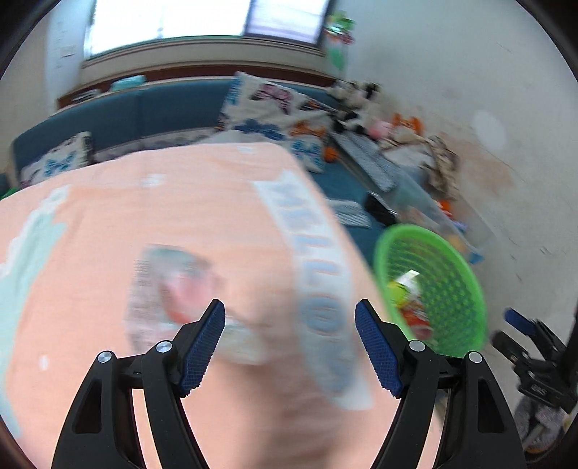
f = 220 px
The picture puts the spot at (288,298) at a depth of 253 millimetres.
Looking through the camera, the spot at (261,144) is about 487 millimetres away.
Of the two, the spot at (110,177) and the spot at (370,381), the one nearest the camera is the spot at (370,381).
The vector from the spot at (110,177) to the spot at (288,298) has a length of 410 millimetres.
